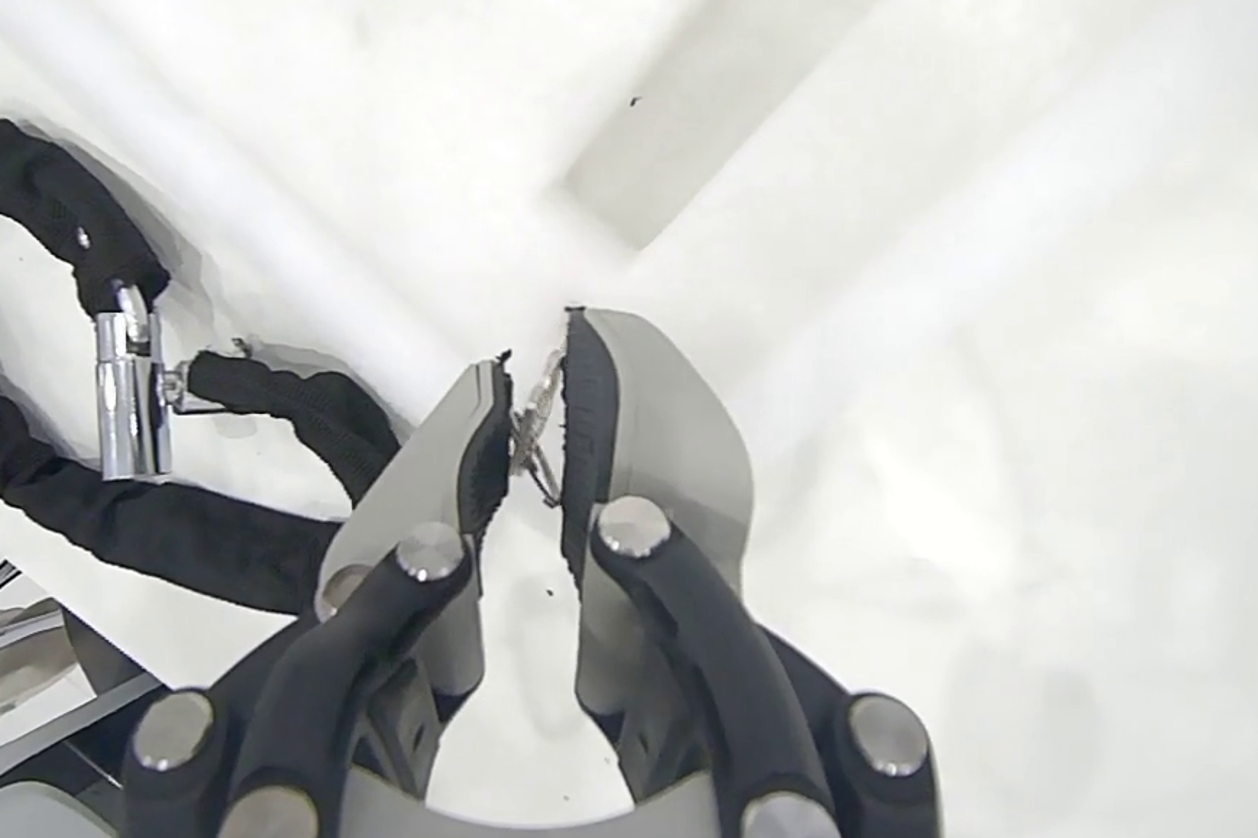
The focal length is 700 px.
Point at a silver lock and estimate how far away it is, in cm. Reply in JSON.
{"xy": [129, 401], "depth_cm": 19.8}
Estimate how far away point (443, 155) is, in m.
0.14
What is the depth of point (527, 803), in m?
0.27
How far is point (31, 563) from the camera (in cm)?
31.2
